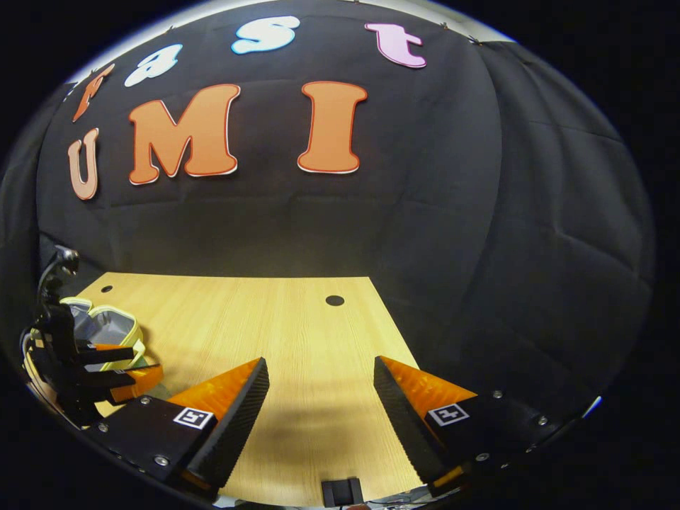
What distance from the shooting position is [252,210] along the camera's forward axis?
1.955 feet

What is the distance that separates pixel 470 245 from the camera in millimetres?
605

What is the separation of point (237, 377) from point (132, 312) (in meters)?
0.645

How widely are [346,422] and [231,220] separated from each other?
0.626m

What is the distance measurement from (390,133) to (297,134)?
9.90 inches

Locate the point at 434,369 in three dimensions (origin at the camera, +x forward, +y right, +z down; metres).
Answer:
(0.729, 0.383, 0.494)

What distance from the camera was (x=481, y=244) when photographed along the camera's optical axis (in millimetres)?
579

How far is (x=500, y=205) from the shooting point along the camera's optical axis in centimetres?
50.9

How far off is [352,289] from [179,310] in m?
0.524

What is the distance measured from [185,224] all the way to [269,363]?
0.517 metres

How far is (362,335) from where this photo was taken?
504 millimetres

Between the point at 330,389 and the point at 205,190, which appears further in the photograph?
the point at 205,190

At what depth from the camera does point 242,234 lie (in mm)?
629

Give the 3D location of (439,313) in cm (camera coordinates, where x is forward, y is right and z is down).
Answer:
(72.1, 35.3, 22.6)

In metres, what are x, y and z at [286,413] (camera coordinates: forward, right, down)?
(0.284, -0.080, 0.298)

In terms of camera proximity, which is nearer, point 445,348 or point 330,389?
point 330,389

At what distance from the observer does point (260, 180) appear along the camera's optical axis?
552 mm

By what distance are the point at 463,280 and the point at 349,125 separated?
0.605 meters

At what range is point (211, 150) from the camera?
46.7 cm

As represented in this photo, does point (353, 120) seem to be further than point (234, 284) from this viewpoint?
No

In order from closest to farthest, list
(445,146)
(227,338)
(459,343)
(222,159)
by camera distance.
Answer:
(227,338), (222,159), (445,146), (459,343)

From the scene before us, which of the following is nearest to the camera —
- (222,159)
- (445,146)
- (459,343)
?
(222,159)

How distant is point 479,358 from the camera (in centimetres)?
55.7
